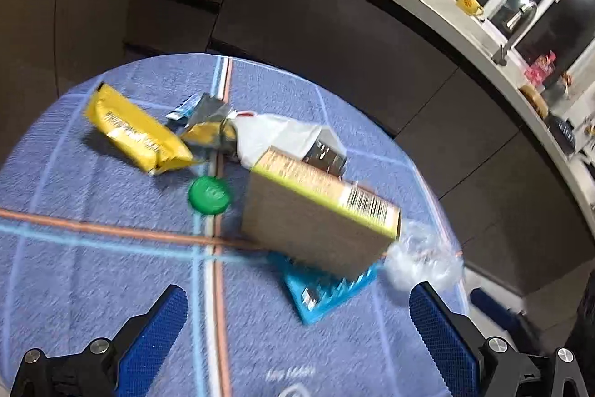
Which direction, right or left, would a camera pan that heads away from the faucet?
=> left
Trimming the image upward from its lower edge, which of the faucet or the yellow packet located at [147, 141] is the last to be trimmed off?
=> the faucet
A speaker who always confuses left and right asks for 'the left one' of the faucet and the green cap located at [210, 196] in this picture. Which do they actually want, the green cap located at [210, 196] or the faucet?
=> the faucet
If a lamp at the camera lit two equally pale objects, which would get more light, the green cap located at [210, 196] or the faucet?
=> the green cap
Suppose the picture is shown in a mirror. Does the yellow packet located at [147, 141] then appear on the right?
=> yes
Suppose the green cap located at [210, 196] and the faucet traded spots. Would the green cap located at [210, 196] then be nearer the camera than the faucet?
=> no
